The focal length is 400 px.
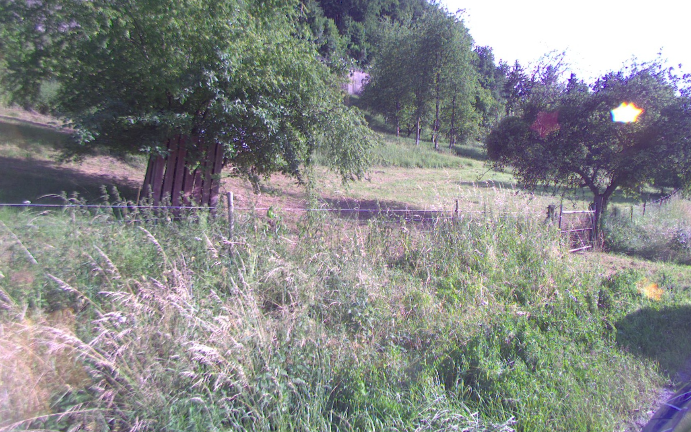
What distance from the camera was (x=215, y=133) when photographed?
915 centimetres

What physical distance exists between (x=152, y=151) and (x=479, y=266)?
5.94 metres

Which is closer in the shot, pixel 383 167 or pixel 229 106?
pixel 229 106

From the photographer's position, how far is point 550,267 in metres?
6.90

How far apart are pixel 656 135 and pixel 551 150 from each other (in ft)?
11.2

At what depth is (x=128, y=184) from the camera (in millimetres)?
9692

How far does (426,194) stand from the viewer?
22796 millimetres

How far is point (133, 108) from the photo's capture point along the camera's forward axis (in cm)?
731

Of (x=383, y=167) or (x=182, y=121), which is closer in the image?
(x=182, y=121)

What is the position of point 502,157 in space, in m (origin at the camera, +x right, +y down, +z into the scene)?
(7.65, -2.74, 19.18)

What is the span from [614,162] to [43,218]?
17.2 metres

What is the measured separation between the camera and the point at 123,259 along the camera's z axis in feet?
11.9

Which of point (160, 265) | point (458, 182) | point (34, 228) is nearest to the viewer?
point (160, 265)

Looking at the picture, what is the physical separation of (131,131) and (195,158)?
1.79 metres

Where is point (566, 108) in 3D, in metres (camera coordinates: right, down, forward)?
(8.44, -3.92, 14.90)

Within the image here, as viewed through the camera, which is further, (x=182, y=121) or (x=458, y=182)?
(x=458, y=182)

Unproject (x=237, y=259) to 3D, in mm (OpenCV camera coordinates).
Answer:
(-1152, 441, 4337)

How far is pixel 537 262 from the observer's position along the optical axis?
23.1ft

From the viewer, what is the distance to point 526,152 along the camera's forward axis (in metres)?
16.5

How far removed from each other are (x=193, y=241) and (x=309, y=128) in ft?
17.9

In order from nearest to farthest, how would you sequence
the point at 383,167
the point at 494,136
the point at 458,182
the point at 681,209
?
the point at 494,136 → the point at 681,209 → the point at 458,182 → the point at 383,167

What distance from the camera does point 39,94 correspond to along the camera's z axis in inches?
297

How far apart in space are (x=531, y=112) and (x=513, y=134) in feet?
4.35
